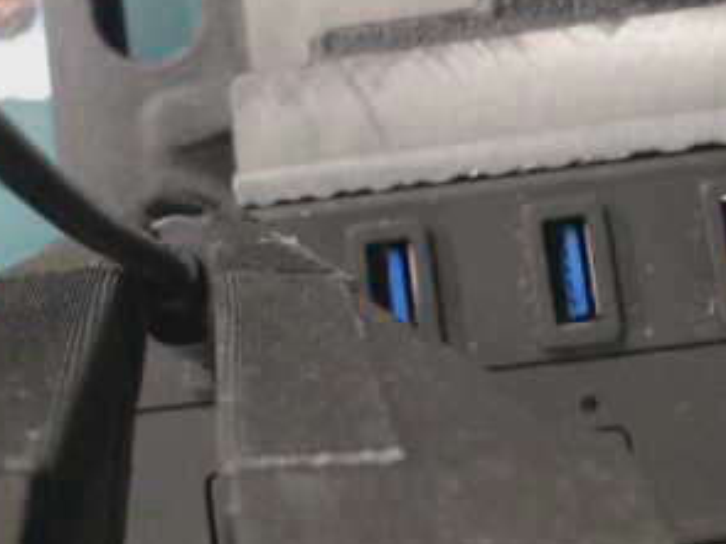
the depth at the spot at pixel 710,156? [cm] ~19.1 centimeters
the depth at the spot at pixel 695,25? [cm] ~19.3 centimeters
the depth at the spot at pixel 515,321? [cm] ~18.9 centimeters
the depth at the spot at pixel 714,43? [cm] ~19.3 centimeters
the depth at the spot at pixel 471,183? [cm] ~19.2 centimeters
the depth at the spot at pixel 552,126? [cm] ~19.3 centimeters
